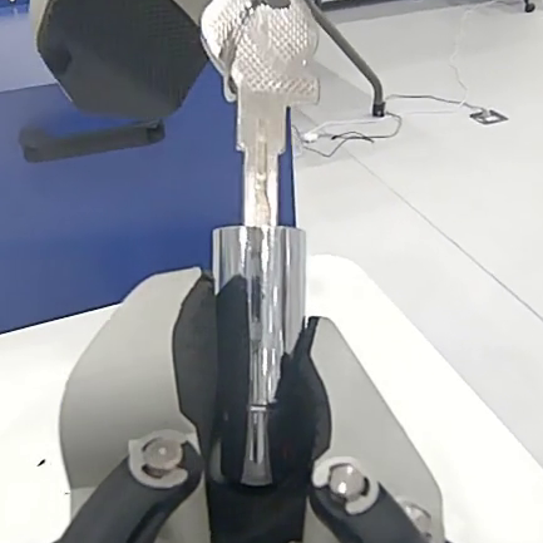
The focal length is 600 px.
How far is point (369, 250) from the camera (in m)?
1.867
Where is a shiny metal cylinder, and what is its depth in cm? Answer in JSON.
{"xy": [266, 257], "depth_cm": 11.6}
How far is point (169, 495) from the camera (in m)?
0.084
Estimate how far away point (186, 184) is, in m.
0.647
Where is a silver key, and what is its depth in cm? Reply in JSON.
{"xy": [260, 31], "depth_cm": 11.8}
